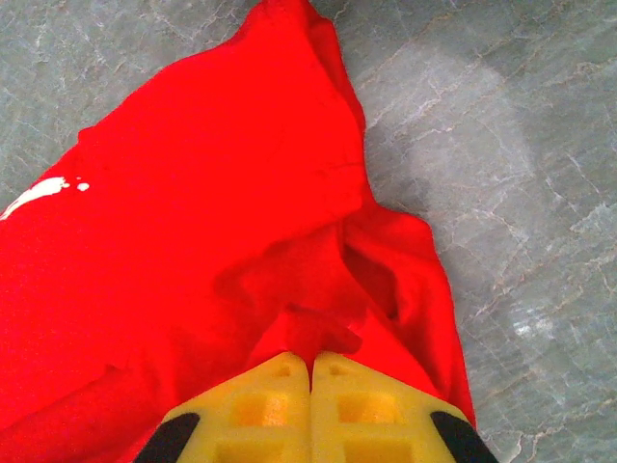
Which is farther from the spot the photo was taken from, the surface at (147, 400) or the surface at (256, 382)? the surface at (147, 400)
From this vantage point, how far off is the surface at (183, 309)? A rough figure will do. 9 inches
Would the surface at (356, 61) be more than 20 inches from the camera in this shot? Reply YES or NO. NO
